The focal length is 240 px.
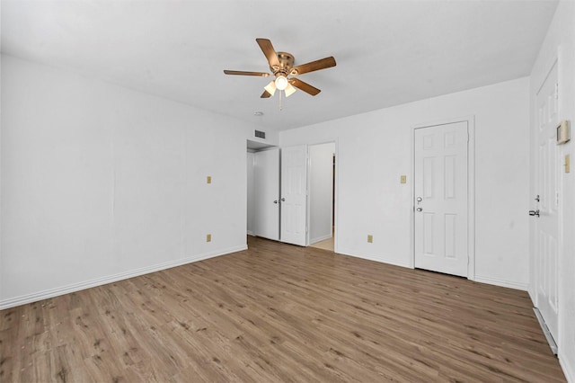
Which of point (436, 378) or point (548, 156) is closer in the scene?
point (436, 378)

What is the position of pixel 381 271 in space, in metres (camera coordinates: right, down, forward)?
(1.39, 1.18, 3.52)

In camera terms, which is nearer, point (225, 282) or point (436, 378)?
point (436, 378)

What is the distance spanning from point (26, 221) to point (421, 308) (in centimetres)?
420

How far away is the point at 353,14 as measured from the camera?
5.94 feet

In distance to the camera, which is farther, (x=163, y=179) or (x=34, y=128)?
(x=163, y=179)

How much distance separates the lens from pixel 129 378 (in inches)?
60.2

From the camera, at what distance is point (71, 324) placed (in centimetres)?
215

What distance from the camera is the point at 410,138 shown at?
364cm

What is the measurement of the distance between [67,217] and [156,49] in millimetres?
2141

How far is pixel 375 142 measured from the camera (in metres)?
4.02

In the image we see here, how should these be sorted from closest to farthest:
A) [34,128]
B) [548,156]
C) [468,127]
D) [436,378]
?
1. [436,378]
2. [548,156]
3. [34,128]
4. [468,127]

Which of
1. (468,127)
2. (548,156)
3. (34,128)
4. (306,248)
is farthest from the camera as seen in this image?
(306,248)

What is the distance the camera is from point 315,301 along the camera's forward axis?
2.57 metres

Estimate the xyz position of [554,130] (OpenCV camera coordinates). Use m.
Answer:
(2.11, -0.48, 1.88)

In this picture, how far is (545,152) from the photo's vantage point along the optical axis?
2152mm

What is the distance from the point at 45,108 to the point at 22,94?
196 mm

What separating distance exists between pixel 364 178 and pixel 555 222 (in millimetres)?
2492

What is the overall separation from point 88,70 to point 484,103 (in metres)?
4.85

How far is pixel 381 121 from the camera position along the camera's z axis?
395 cm

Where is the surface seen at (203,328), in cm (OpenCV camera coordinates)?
(-73, 119, 207)

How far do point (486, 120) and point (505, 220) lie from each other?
129 centimetres

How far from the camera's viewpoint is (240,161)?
463cm
